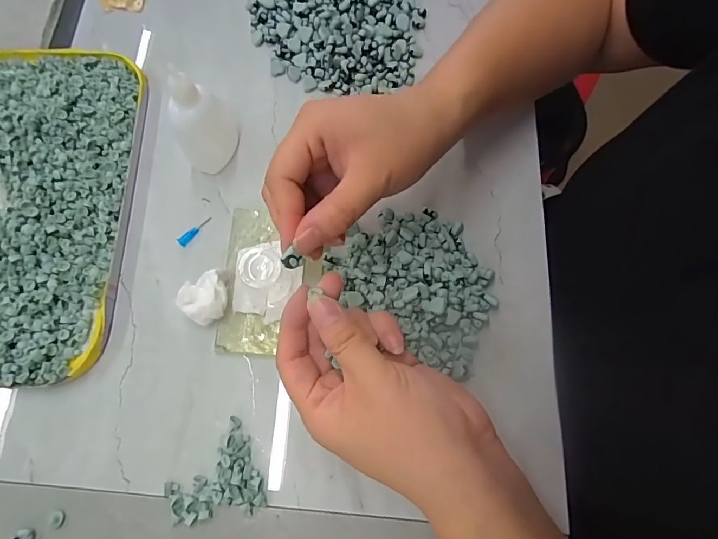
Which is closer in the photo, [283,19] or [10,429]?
[10,429]

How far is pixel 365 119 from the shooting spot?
218mm

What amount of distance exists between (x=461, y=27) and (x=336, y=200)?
0.257 metres

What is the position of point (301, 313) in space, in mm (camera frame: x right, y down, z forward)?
(-31, 23, 222)

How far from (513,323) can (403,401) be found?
0.427 ft

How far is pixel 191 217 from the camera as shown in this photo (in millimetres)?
313

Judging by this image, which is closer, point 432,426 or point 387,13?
point 432,426

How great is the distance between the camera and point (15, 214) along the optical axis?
28.4cm

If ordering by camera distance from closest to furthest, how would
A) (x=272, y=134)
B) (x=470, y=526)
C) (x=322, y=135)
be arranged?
(x=470, y=526), (x=322, y=135), (x=272, y=134)

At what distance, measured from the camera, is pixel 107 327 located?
28.2 centimetres

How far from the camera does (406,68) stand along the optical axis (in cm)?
35.2

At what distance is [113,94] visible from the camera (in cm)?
32.5

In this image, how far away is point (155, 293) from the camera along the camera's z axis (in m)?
0.295

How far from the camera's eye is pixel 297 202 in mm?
217

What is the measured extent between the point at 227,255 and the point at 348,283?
3.68 inches

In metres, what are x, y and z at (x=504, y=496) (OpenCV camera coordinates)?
(0.062, 0.097, 0.187)

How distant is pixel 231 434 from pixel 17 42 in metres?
0.399

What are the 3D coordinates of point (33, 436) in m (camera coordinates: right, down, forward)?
(-0.220, 0.113, 0.267)

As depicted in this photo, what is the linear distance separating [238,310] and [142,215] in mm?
108

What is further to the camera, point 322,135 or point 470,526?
point 322,135

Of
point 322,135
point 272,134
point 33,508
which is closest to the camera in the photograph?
point 322,135

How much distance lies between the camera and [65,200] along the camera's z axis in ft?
0.982

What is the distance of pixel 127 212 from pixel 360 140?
19.5 centimetres
